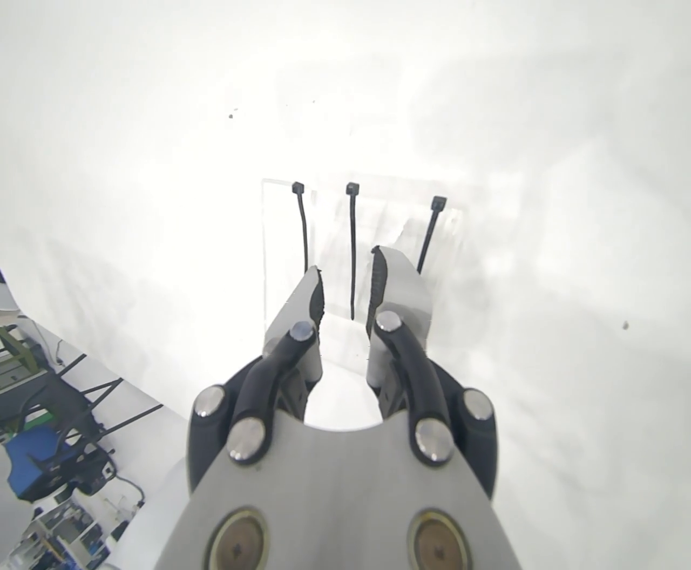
pixel <210, 332> depth estimate	24.2 cm.
pixel <194, 141> distance from viewpoint	17.3 cm.
camera depth of pixel <523, 488>	16.2 cm.
depth at pixel <197, 145>	17.2 cm.
depth reading for pixel <519, 440>	15.2 cm.
pixel <308, 359> camera depth	7.5 cm.
